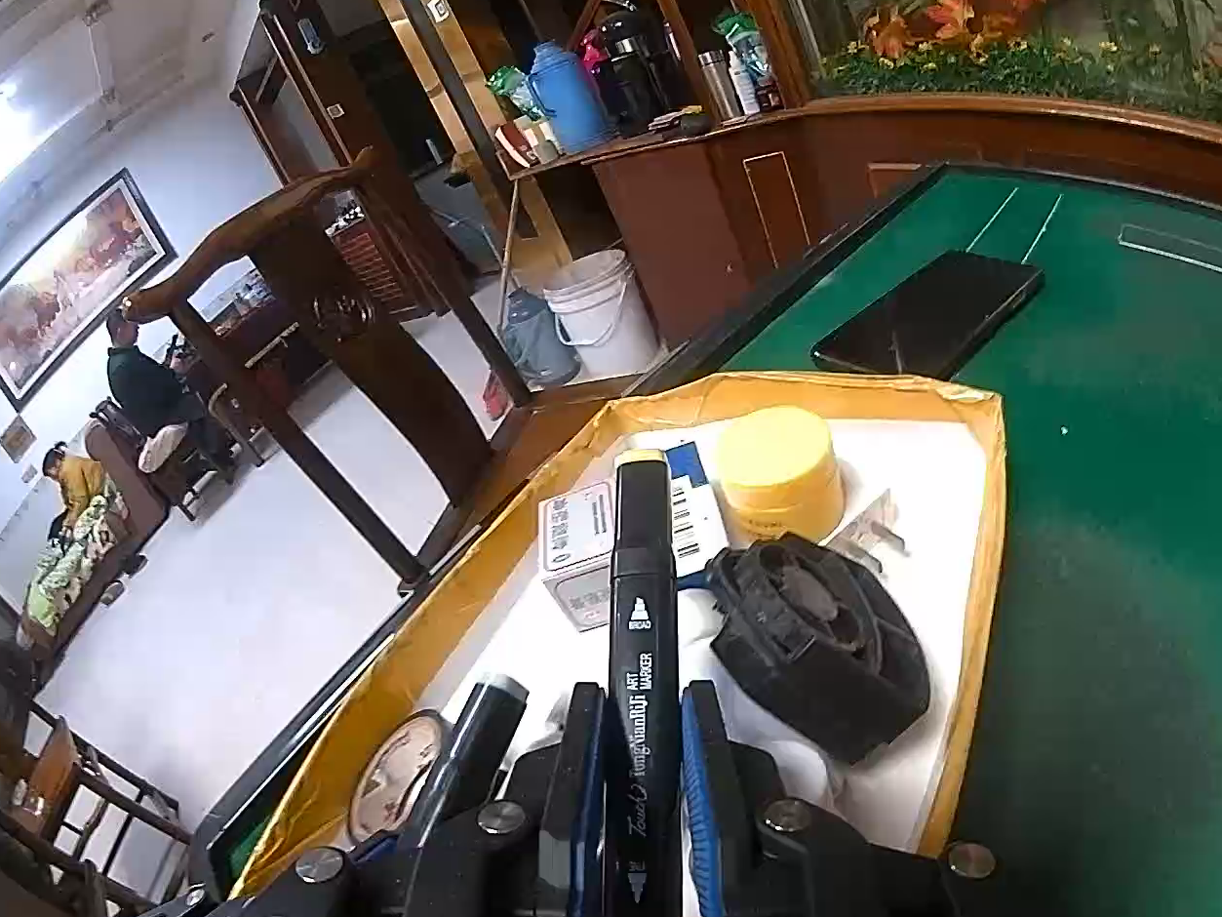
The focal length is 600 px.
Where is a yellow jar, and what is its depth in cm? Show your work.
Location: (779, 473)
Edge pixels: (722, 492), (837, 464)
Size in the image = sqrt((837 - 722)**2 + (492 - 464)**2) = 118 px
Actual size ~ 3.8 cm
Distance from the camera = focal length * actual size / size in the image = 600 * 3.8 / 118 = 19.3 cm
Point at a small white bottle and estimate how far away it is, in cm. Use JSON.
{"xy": [741, 77], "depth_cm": 109.4}
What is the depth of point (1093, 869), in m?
0.11
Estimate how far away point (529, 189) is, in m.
1.75
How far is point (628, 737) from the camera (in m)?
0.11
